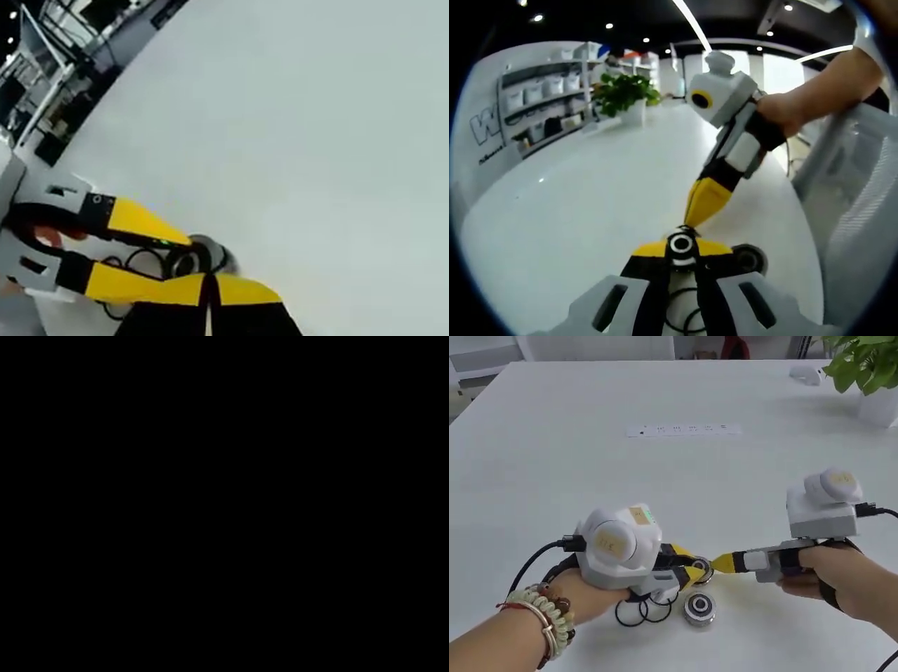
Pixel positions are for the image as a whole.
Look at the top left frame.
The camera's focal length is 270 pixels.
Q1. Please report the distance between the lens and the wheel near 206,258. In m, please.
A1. About 0.137 m.

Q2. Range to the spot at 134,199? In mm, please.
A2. About 250 mm.

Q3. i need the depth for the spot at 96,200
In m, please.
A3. About 0.151 m.

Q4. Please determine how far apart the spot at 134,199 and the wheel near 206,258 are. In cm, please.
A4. About 13.7 cm.

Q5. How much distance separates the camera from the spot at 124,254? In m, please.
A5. About 0.208 m.

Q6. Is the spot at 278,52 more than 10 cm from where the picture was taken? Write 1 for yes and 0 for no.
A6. 1

